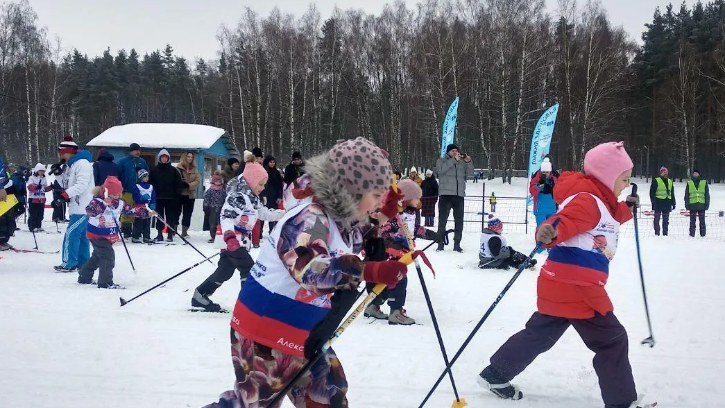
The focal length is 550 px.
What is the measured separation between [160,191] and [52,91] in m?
27.8

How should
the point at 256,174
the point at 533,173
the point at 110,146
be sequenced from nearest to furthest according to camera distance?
the point at 256,174 → the point at 533,173 → the point at 110,146

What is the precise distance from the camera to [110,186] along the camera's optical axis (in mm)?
6824

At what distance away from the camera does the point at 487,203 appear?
65.5 ft

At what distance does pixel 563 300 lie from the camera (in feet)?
10.6

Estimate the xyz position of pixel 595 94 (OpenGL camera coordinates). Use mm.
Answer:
(12217, 5730, -27909)

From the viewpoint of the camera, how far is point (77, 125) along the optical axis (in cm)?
4377

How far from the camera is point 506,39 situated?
2667 cm

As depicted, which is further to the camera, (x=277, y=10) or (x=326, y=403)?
(x=277, y=10)

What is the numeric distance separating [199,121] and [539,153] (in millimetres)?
40788

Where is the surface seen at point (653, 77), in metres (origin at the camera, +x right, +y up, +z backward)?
(20.59, 8.97, -37.47)

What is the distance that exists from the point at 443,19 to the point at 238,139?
45.1 ft

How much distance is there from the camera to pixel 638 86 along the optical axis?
37599 mm

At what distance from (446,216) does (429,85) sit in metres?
17.9

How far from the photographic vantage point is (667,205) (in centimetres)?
1315

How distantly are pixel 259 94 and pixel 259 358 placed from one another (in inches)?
1106

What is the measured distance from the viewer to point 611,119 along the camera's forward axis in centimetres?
2897

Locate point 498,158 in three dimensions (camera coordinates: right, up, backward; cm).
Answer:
(750, 251, -2970)

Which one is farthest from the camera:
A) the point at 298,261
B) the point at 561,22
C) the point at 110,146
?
the point at 561,22

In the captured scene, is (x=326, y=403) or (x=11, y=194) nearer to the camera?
(x=326, y=403)

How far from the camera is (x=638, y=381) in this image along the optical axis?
12.2 feet

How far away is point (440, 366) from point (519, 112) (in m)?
24.8

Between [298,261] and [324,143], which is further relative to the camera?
[324,143]
